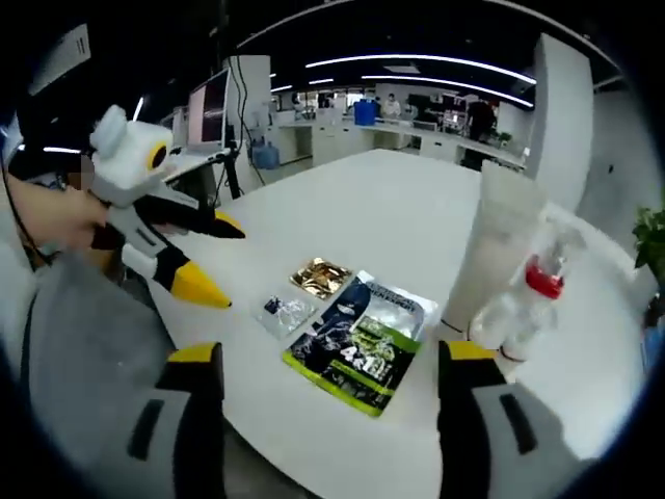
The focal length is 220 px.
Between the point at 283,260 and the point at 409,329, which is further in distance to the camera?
the point at 283,260

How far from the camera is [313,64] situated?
3.89 metres

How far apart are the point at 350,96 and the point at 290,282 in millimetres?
5664

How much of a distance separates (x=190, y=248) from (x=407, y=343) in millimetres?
409

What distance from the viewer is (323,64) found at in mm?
3964

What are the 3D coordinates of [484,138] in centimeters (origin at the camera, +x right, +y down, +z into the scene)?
(243.7, -173.3, 249.4)

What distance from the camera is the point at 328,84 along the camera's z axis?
4303 millimetres

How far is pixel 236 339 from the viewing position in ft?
0.72

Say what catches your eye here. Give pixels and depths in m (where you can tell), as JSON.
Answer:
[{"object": "tall white tube", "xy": [488, 244], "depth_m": 0.131}, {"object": "red cap", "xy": [542, 278]}]

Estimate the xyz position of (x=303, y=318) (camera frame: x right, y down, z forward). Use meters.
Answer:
(-0.031, 0.082, 0.245)

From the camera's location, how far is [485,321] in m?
0.11

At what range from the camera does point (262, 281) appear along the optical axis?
298 millimetres

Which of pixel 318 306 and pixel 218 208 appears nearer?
pixel 318 306

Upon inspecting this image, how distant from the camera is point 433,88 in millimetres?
3523

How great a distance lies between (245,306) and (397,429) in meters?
0.23

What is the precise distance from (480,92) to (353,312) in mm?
5528

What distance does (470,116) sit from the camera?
9.044 ft

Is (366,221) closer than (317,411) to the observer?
No
